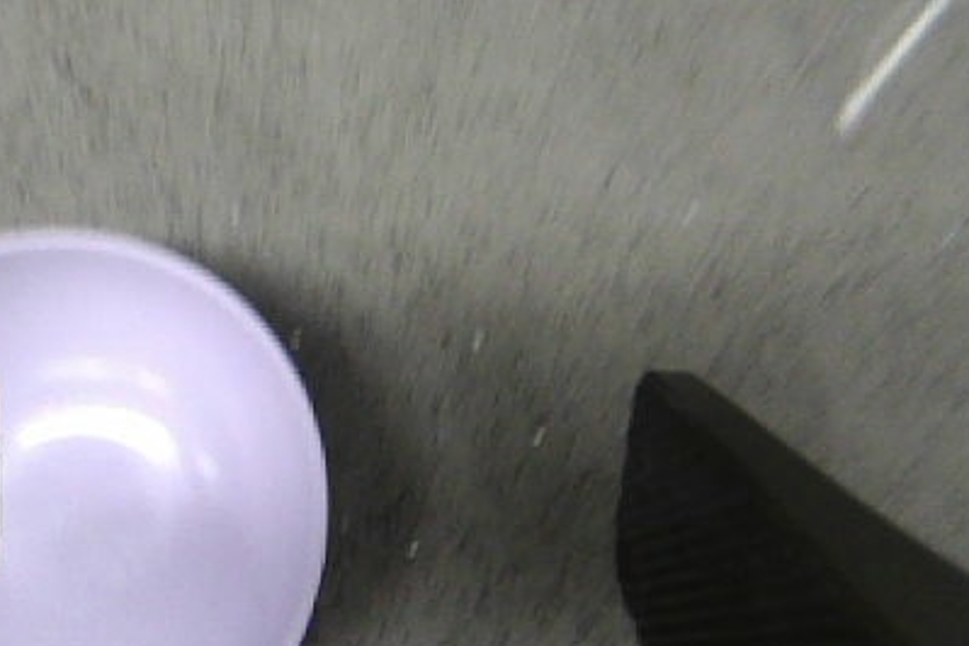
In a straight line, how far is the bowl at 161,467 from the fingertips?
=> Approximately 19.8 cm
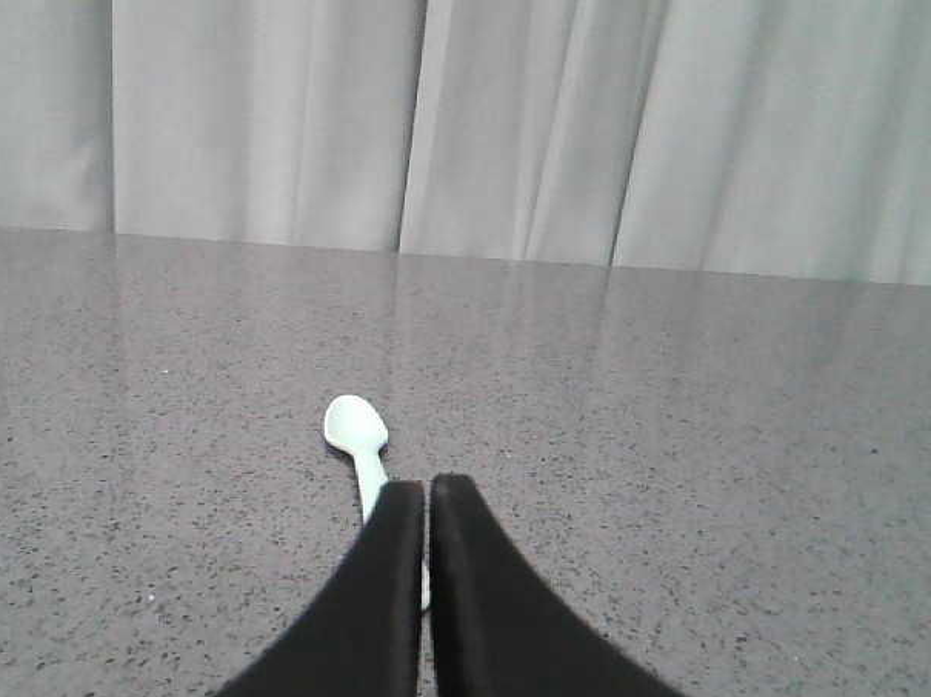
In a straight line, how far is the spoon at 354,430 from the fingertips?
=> Approximately 26.6 cm
